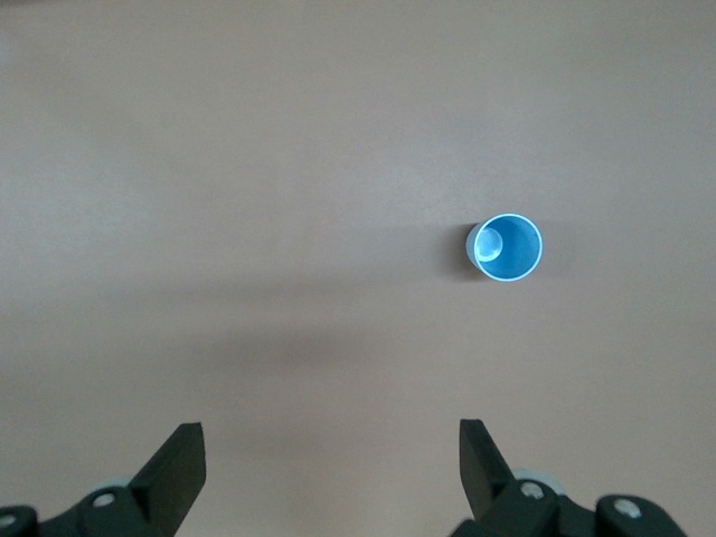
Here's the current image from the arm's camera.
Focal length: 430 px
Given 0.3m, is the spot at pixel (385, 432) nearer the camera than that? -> no
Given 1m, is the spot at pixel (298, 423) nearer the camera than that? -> yes
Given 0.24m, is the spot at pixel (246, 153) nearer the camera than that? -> no
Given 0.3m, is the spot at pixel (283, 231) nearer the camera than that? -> no
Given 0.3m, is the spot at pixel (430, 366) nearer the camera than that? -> no
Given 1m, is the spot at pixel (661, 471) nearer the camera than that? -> yes
